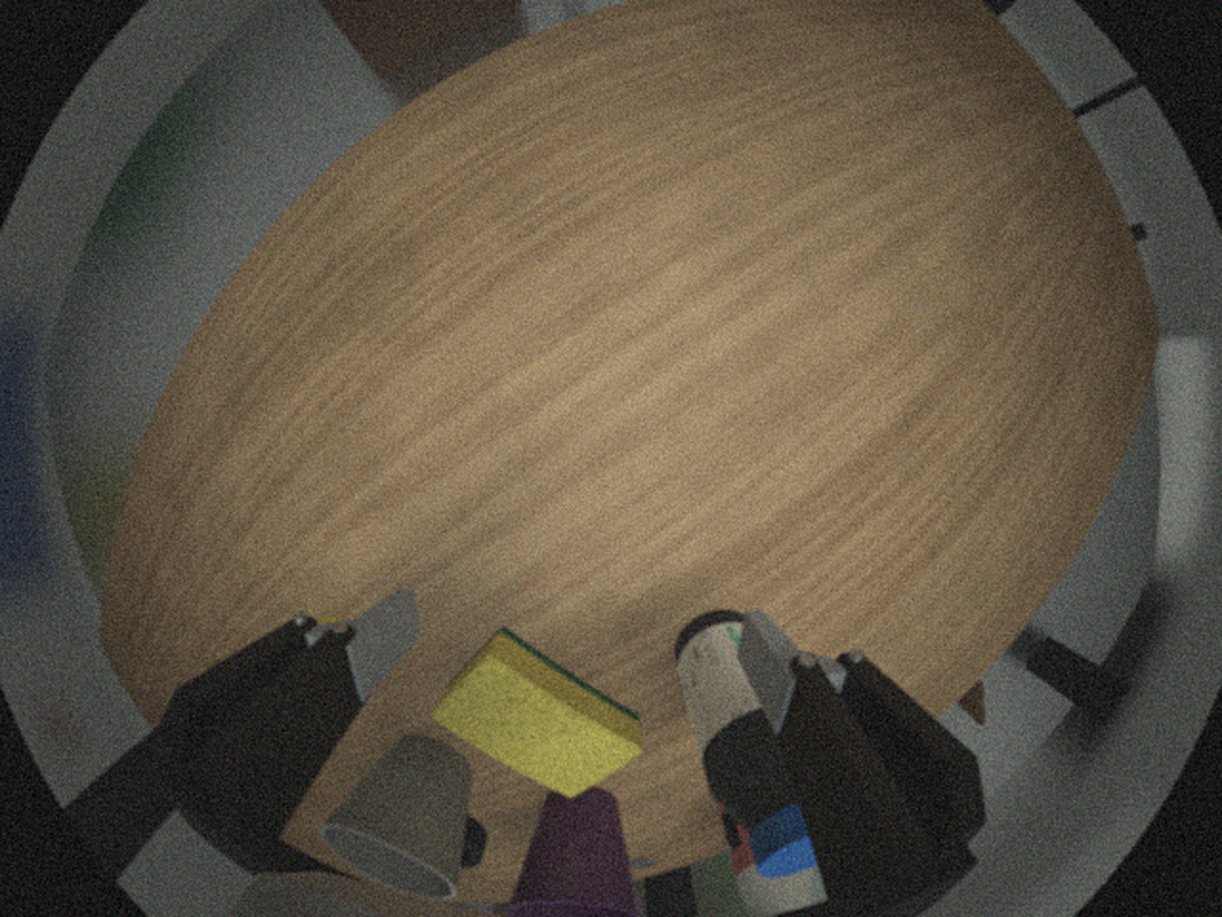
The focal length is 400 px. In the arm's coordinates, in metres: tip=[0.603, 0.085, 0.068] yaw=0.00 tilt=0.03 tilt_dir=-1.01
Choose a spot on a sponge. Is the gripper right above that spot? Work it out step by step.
Sponge: at (537, 717)
Going straight down, the gripper lands at: (585, 555)
Error right in the picture ≈ -0.021 m
Error up in the picture ≈ -0.079 m
Picture right, in the arm's axes = (cos(yaw), sin(yaw)) = (cos(0.00), sin(0.00)) = (1.000, 0.000)
Picture up, in the arm's axes = (-sin(yaw), cos(yaw)) = (0.000, 1.000)
Move = error right * picture right + error up * picture up = -0.021 * (1.000, 0.000) + (-0.079) * (0.000, 1.000) = (-0.021, -0.079) m
Goal = tip + move = (0.603, 0.085) + (-0.021, -0.079) = (0.582, 0.006) m
Length of the move = sqrt((-0.021)^2 + (-0.079)^2) = 0.082 m
Lined up (within 0.02 m)? 0.082 >= 0.02, so no
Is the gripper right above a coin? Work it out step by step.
Coin: at (642, 862)
Going straight down, the gripper lands at: (585, 555)
Error right in the picture ≈ 0.051 m
Error up in the picture ≈ -0.305 m
Picture right, in the arm's axes = (cos(yaw), sin(yaw)) = (cos(0.00), sin(0.00)) = (1.000, 0.000)
Picture up, in the arm's axes = (-sin(yaw), cos(yaw)) = (0.000, 1.000)
Move = error right * picture right + error up * picture up = 0.051 * (1.000, 0.000) + (-0.305) * (0.000, 1.000) = (0.051, -0.305) m
Goal = tip + move = (0.603, 0.085) + (0.051, -0.305) = (0.654, -0.220) m
Length of the move = sqrt(0.051^2 + (-0.305)^2) = 0.309 m
Lined up (within 0.02 m)? 0.309 >= 0.02, so no
